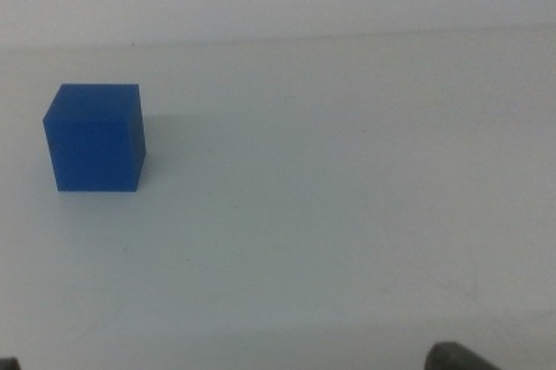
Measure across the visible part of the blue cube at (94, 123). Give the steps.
Physical size: about 6.4 cm
Endpoints: (94, 85), (94, 190)
Apparent size = 190 - 85 = 105 px
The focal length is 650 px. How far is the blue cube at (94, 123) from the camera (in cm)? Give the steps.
Depth = focal length * physical size / apparent size = 650 * 6.4 / 105 = 39.6 cm
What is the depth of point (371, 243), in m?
0.35
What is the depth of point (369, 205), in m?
0.38
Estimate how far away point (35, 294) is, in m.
0.33
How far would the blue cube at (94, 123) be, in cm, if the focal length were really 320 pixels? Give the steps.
Depth = focal length * physical size / apparent size = 320 * 6.4 / 105 = 19.5 cm
